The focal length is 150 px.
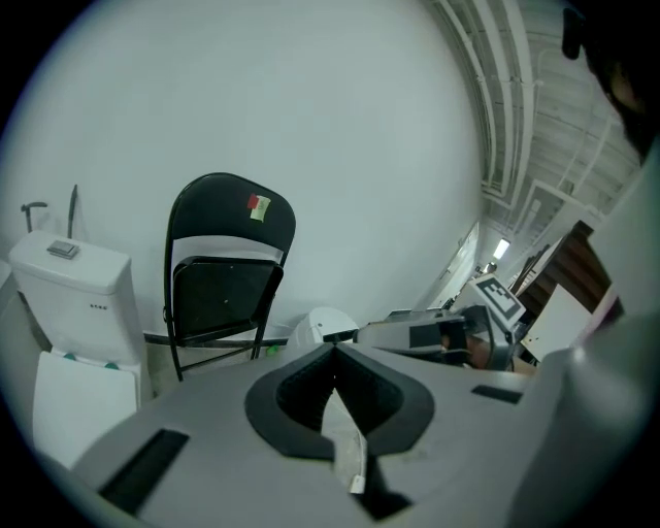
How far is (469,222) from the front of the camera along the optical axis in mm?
2008

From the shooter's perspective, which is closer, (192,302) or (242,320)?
(192,302)

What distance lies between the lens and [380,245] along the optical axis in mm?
1087

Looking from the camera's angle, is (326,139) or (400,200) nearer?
(326,139)

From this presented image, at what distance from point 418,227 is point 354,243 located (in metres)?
0.695

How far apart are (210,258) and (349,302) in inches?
42.91

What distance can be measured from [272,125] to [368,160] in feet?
1.517

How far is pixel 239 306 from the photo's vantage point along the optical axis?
2.147ft

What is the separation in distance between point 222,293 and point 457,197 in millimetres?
2132

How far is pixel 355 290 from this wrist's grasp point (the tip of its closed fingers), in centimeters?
116.9

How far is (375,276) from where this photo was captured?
1304 millimetres

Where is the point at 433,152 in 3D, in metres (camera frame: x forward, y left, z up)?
(0.827, -0.704, 0.791)

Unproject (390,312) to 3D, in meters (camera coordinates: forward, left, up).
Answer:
(2.092, -0.825, -0.680)

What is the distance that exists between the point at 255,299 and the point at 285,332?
0.520 m

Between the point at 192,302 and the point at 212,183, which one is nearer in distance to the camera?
the point at 212,183

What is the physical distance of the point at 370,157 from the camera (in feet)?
2.170

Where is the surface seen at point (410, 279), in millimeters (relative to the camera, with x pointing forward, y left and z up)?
(1795, -967, -180)

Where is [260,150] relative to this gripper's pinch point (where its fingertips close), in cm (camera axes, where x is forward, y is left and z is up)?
(33.1, 25.9, 45.7)

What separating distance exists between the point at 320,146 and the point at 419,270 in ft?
5.776

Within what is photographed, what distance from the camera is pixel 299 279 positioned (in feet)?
2.900

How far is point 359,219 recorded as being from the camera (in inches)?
33.58

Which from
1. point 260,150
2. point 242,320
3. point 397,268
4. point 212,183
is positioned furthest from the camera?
point 397,268

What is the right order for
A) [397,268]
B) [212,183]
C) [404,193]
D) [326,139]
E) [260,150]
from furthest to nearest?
1. [397,268]
2. [404,193]
3. [326,139]
4. [260,150]
5. [212,183]

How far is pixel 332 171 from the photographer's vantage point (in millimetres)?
621

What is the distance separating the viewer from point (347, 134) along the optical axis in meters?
0.547

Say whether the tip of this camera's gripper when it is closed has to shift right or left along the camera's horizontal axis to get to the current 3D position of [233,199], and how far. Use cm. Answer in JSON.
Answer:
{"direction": "left", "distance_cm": 30.5}

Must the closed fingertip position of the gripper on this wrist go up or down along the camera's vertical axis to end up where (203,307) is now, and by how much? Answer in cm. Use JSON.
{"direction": "down", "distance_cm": 11.2}
